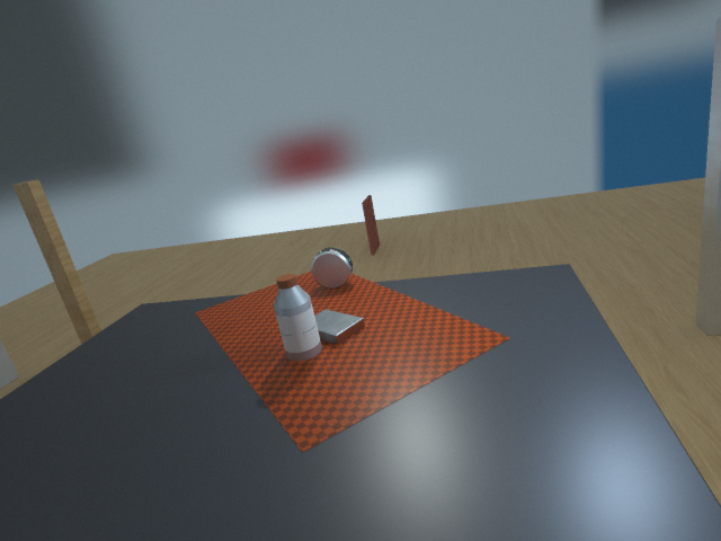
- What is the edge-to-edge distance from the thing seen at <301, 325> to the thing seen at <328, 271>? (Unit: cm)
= 22.5
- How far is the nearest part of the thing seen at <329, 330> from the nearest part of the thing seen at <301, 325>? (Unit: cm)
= 1.1
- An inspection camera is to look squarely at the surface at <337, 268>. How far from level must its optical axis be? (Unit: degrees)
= 0
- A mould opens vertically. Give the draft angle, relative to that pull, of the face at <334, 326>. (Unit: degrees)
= 90
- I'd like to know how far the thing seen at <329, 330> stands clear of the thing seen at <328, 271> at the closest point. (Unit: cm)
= 13.5
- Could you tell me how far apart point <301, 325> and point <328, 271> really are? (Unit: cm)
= 28.0
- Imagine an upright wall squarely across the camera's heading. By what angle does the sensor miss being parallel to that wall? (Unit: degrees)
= 19
